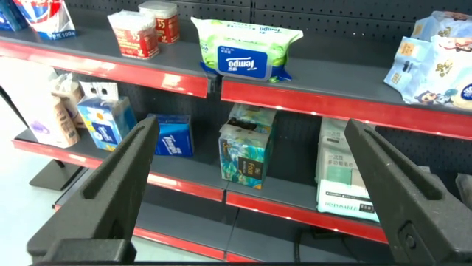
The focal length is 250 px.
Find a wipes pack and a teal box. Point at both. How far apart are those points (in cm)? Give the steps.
Wipes pack: at (247, 48), depth ~ 43.9 cm
Teal box: at (247, 144), depth ~ 64.8 cm
Offset in the image plane ~ 17.9 cm
Depth offset = 64.8 - 43.9 = 20.9 cm
Distance = sqrt(offset in the image plane**2 + depth offset**2) = sqrt(17.9**2 + 20.9**2) = 27.5 cm
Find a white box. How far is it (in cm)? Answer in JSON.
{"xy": [343, 177], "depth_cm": 71.0}
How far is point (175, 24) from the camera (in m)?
0.595
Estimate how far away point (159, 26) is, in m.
0.578
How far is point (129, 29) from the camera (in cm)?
50.6
